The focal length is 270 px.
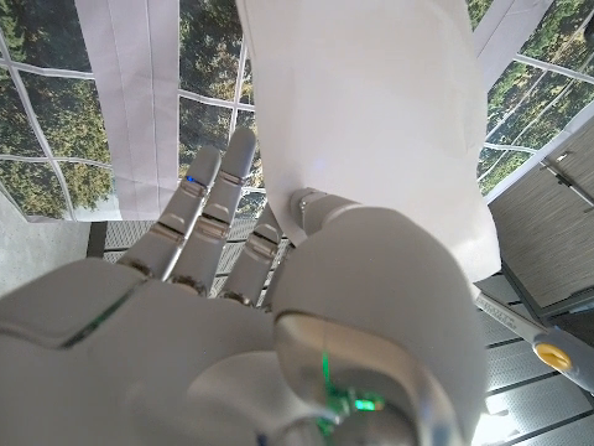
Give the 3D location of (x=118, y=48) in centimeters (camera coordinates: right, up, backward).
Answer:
(-32.0, 28.6, -47.0)

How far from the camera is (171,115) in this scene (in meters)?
0.569

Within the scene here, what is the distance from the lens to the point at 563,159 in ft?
5.695

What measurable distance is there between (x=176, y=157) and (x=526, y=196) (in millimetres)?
2173

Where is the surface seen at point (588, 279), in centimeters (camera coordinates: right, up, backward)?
(161.1, -29.6, -169.5)

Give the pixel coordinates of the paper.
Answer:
(365,112)

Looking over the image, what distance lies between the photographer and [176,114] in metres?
0.568

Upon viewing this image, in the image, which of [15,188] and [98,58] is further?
[15,188]

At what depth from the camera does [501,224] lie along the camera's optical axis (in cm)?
208.5

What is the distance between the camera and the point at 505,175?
1033mm

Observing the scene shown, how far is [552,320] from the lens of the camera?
1.841 metres

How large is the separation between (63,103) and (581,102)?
1.293m

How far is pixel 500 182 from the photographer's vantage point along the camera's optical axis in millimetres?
1056

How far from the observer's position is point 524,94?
773mm

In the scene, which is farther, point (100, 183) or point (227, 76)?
point (100, 183)

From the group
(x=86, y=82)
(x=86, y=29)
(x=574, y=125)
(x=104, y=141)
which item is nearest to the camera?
(x=86, y=29)

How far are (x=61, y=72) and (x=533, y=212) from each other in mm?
2390

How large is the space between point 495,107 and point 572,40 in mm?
168
